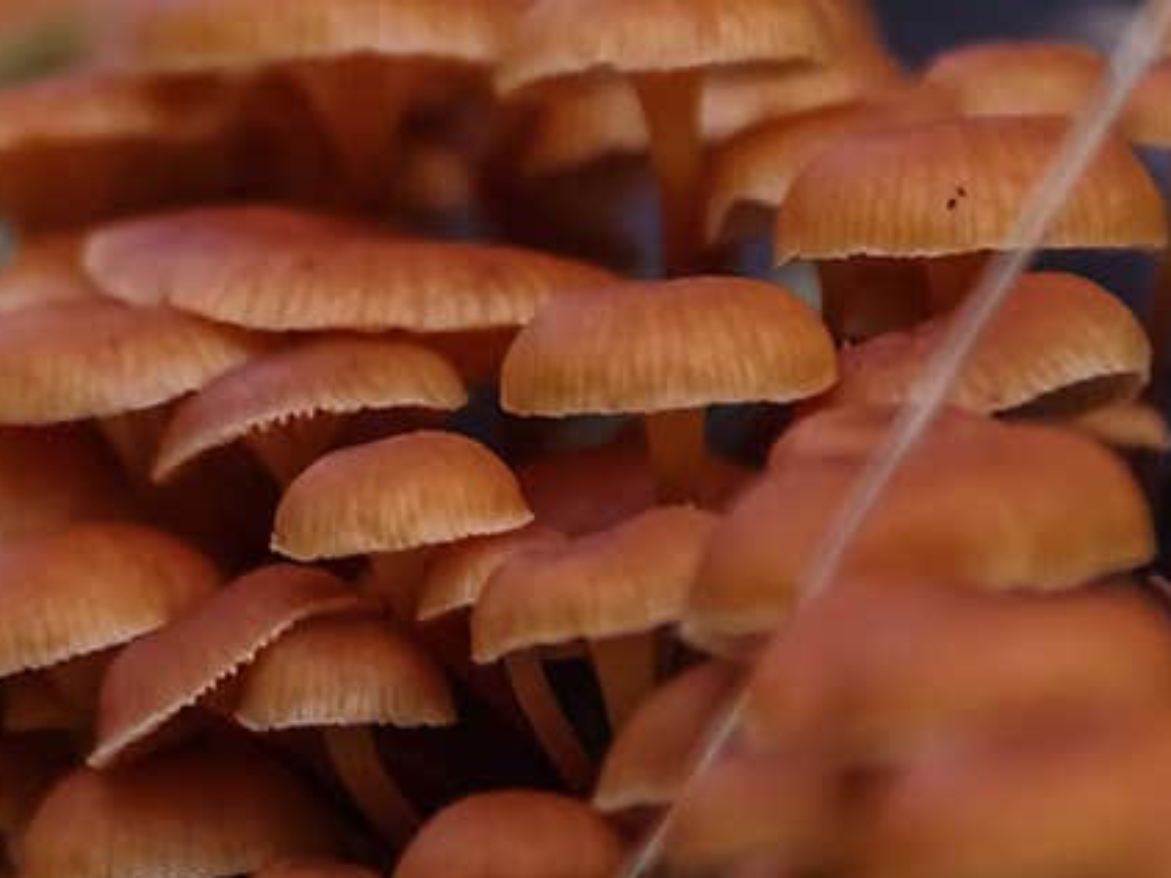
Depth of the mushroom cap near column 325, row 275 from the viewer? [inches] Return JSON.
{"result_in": 5.7}
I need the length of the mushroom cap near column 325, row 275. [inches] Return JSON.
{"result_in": 0.8}
